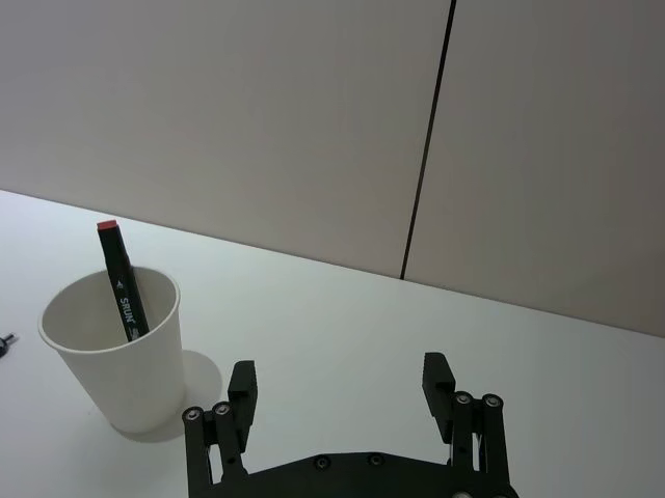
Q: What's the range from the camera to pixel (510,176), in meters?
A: 0.39
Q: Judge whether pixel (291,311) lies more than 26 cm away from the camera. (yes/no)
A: Yes
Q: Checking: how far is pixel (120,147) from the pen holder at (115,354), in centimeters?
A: 36
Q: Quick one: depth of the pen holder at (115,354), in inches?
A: 10
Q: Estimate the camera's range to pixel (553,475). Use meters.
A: 0.32
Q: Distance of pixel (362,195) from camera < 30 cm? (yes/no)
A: No
